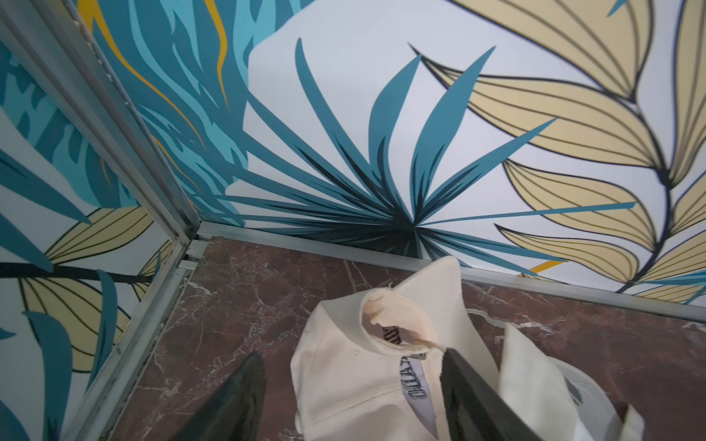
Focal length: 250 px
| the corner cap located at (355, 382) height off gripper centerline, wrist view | down: 16.0cm |
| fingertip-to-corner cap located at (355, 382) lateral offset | right: 0.3cm |
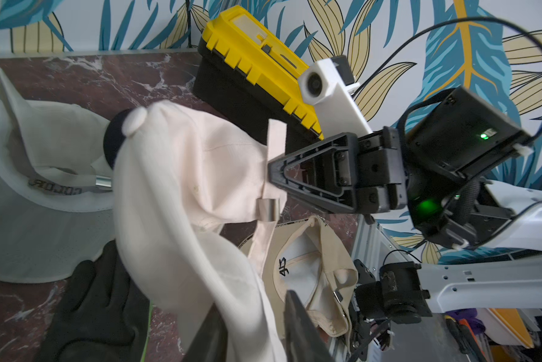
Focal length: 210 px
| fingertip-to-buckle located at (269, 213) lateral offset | right: 1.0cm |
